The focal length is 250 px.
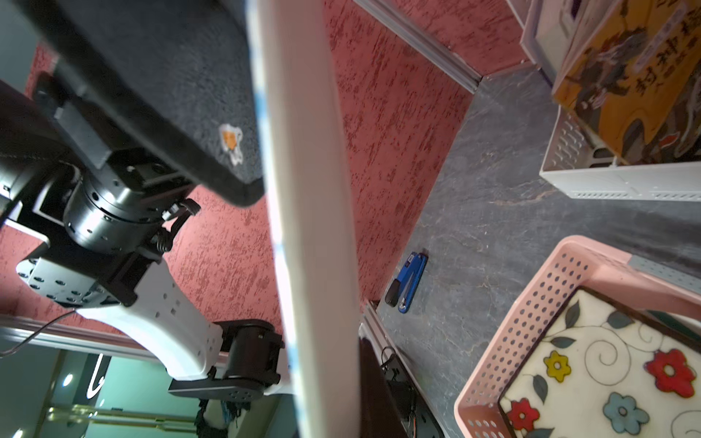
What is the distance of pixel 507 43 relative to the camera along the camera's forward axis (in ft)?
1.916

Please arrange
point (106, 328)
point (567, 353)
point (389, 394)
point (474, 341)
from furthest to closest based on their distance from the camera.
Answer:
1. point (106, 328)
2. point (474, 341)
3. point (567, 353)
4. point (389, 394)

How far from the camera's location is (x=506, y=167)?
53.1 centimetres

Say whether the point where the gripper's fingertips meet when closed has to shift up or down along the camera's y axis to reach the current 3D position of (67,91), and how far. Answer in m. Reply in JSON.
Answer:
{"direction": "up", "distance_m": 0.103}

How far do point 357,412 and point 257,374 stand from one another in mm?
360

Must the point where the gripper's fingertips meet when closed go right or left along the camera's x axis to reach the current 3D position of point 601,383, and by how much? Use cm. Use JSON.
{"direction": "right", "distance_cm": 28.7}

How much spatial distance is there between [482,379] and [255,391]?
33.2cm

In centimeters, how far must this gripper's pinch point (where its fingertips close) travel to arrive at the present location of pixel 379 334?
69.3

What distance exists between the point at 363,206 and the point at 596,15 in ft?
1.921

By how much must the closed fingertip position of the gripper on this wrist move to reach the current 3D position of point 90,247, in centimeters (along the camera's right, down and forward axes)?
(-19.6, -2.7, 9.3)

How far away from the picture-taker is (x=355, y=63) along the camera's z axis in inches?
26.23

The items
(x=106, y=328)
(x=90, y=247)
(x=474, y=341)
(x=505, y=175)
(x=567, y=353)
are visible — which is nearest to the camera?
(x=90, y=247)

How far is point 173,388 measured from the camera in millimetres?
333

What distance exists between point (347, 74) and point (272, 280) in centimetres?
58.9

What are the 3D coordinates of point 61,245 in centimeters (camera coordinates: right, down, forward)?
(-21.1, 2.2, 18.1)

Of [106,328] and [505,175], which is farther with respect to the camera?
[106,328]

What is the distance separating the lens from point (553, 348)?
0.341 m

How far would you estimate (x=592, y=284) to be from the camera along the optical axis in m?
0.341

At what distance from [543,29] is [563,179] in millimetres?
198

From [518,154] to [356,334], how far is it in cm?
59.1

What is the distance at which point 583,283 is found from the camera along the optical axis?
34.6cm

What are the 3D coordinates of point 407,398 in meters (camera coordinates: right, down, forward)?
(0.132, 0.370, 0.530)

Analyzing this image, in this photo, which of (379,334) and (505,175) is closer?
(505,175)

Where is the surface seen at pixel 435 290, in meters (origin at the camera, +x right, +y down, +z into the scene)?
(0.215, 0.172, 0.594)

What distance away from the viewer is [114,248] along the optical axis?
0.194 meters

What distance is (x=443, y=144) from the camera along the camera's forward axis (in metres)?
0.788

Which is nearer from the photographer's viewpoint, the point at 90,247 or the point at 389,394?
the point at 389,394
